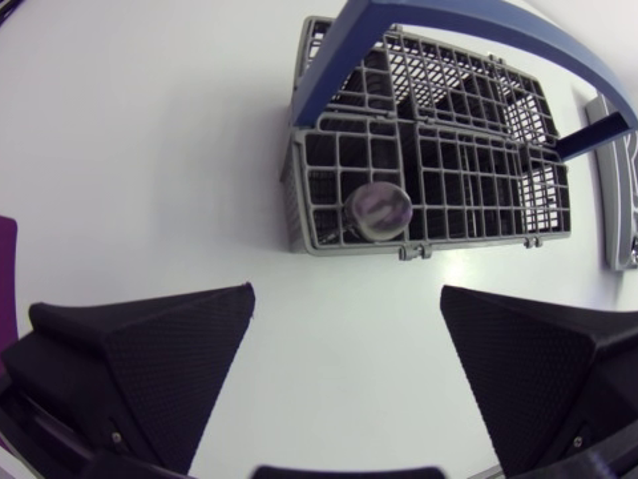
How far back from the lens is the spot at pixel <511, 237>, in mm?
169 millimeters.
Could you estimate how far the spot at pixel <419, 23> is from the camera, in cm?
Estimated at 6.9 centimeters.
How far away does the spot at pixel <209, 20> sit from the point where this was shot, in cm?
Its depth is about 25.7 centimeters.
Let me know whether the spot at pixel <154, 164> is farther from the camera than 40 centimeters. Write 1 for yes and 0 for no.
0
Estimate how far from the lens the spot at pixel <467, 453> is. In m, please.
0.281 meters or so.
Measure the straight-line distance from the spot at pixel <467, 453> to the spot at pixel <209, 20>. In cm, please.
About 60.8 centimeters apart.
